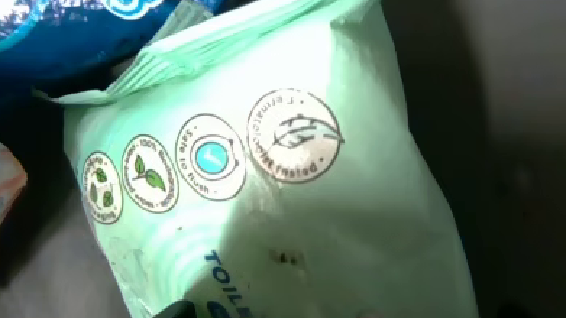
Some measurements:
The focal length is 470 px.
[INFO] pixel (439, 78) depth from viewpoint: 9.5 cm
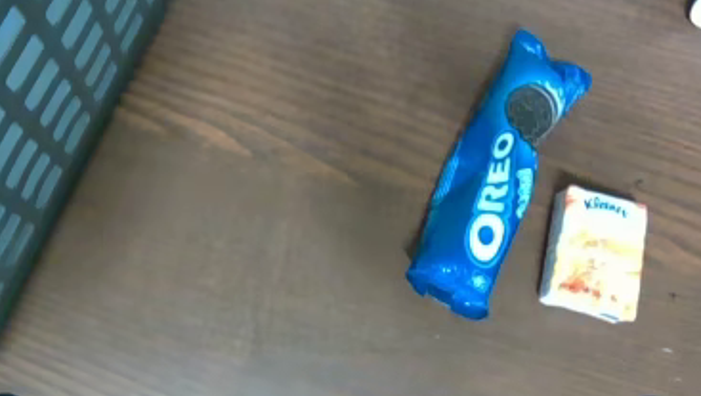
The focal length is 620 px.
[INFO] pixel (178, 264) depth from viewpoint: 39.8 cm
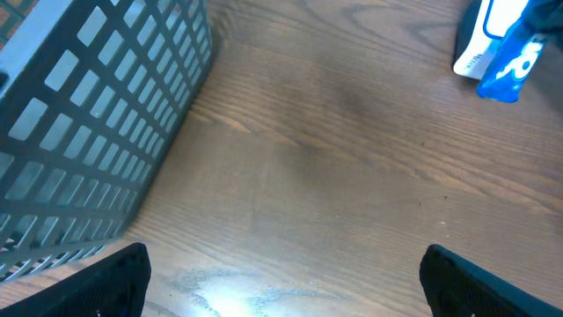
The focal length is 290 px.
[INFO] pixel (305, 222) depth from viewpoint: 38.9 cm
